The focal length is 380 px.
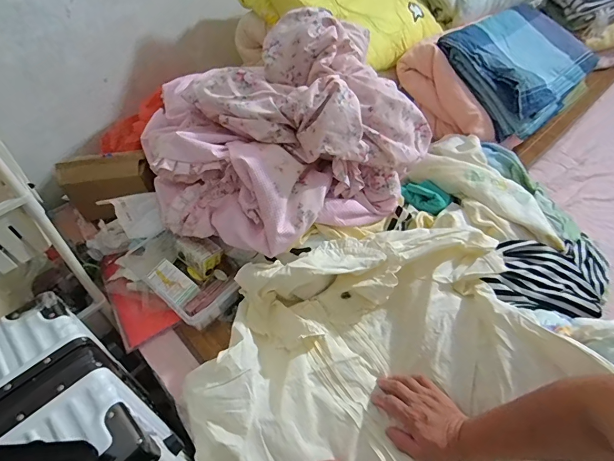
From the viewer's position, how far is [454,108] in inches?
33.75

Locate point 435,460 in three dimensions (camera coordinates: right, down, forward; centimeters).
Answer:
(17.4, 31.1, 50.7)

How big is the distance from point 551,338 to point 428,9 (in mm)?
863

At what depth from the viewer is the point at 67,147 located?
0.893m

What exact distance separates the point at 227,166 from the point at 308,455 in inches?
18.15

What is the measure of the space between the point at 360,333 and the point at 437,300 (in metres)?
0.143

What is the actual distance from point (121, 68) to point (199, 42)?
0.758 ft

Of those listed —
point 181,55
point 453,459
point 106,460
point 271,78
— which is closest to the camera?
point 106,460

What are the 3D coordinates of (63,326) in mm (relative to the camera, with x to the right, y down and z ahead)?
(-297, 118, 453)

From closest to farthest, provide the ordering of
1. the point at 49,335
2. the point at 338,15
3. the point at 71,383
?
the point at 71,383
the point at 49,335
the point at 338,15

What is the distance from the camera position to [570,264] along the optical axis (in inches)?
28.37

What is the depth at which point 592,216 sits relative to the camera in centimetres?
86.4

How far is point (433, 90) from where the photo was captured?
2.850 ft

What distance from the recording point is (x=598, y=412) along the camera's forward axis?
1.134 feet

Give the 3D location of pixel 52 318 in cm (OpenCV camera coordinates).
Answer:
(-31.9, 11.0, 46.4)

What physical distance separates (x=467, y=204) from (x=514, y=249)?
0.118 metres

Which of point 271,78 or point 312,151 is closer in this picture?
point 312,151

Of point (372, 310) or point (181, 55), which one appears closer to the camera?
point (372, 310)

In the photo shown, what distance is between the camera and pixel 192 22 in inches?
39.53

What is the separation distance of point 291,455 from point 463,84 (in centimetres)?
81.5

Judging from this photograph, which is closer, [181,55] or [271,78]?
[271,78]

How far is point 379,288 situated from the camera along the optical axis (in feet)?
2.085

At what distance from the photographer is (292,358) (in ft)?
2.009
